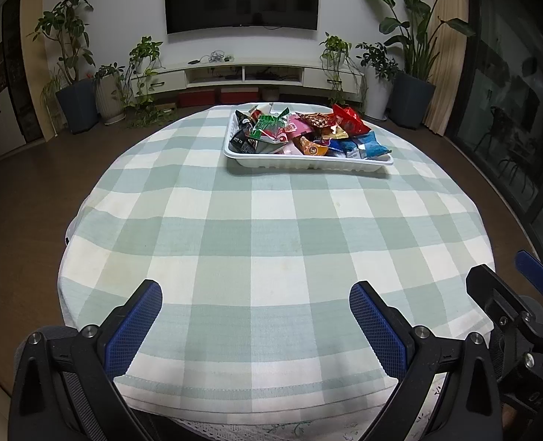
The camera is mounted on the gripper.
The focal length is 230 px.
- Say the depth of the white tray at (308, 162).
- About 333 mm
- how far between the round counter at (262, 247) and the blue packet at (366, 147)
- About 249 mm
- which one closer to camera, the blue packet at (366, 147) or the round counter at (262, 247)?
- The round counter
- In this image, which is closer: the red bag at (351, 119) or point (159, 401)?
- Point (159, 401)
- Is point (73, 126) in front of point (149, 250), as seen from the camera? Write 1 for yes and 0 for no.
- 0
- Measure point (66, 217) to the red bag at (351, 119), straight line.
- About 1378 mm
